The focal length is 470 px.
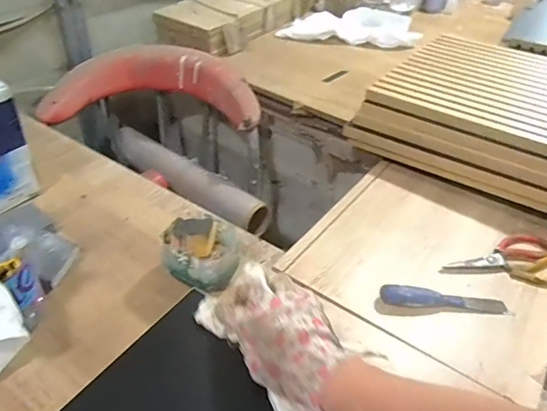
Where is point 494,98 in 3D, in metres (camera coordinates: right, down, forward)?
(0.429, -0.208, 0.910)

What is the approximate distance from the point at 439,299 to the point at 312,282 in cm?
17.5

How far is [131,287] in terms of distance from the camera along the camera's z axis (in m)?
0.626

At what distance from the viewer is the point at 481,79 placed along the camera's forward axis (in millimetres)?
986

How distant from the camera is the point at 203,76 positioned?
1.111 m

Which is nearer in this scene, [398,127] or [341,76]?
[398,127]

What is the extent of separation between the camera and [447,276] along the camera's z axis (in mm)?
696

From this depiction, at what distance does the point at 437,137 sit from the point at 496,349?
0.407 meters

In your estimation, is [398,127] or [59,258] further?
[398,127]

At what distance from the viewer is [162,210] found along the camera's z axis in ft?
2.496

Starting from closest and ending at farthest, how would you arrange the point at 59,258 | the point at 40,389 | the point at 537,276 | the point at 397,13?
the point at 40,389 < the point at 59,258 < the point at 537,276 < the point at 397,13

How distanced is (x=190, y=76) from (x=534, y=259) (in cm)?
82.1

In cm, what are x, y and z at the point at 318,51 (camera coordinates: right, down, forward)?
(11.9, -40.6, 124.0)

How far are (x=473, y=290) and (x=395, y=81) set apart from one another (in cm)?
46.6

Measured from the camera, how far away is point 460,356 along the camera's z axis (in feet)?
1.925

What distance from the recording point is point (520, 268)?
2.322 feet

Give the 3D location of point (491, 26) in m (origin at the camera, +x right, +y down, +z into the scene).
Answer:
(0.750, -0.616, 1.611)

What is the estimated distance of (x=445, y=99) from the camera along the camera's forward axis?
89.6cm

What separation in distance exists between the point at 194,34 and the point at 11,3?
0.402 meters

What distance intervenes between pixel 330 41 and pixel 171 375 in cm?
102.9

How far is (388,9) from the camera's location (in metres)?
1.448

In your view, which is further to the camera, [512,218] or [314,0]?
[314,0]

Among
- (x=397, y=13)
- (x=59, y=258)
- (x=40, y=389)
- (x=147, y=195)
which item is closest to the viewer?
(x=40, y=389)
